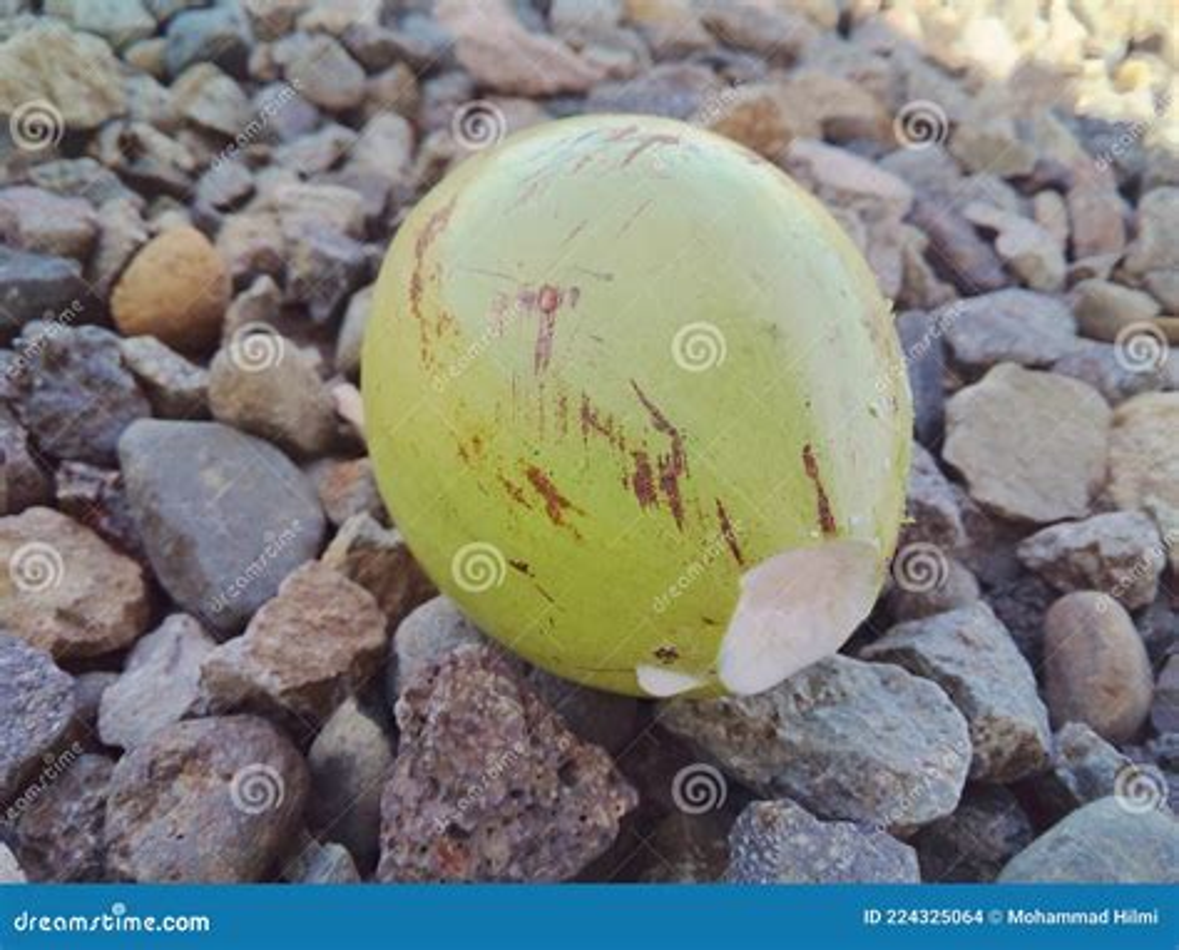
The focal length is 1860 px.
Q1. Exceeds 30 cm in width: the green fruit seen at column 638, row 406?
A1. No.

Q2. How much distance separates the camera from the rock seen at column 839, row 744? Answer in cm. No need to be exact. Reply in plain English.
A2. In this image, the depth of the rock seen at column 839, row 744 is roughly 61 cm.

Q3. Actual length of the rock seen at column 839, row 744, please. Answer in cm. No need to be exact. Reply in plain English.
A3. The estimate for the length of the rock seen at column 839, row 744 is 10 cm.

